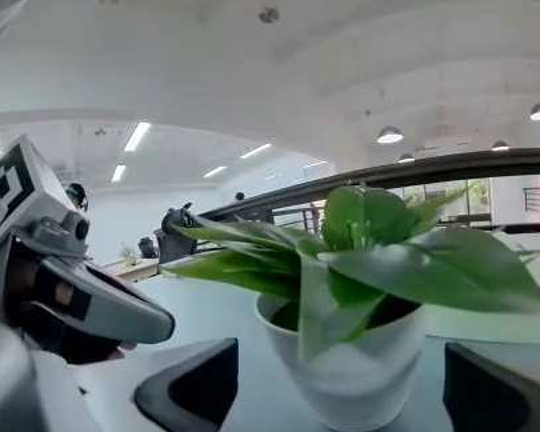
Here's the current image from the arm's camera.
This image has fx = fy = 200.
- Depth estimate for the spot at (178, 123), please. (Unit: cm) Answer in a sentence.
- From the viewpoint of this photo, the spot at (178, 123) is 227.5 centimeters away.
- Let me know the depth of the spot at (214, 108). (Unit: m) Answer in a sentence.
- Measured from the camera, the spot at (214, 108) is 2.582 meters away.
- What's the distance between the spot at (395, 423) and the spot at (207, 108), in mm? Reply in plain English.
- Straight-line distance, the spot at (395, 423) to the spot at (207, 108): 2994 millimeters.
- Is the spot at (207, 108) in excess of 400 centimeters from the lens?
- No.
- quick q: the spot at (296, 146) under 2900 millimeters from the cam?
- No.
